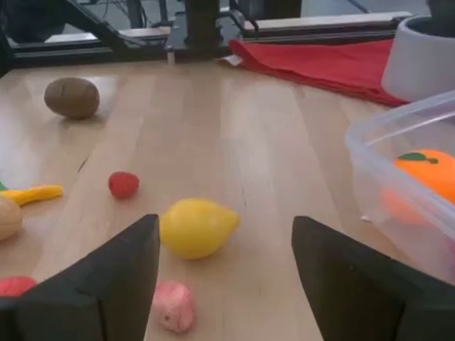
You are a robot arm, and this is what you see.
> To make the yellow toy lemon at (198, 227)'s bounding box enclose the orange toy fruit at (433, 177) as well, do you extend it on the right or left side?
Right
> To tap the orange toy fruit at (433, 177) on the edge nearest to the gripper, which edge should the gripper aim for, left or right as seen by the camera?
Left
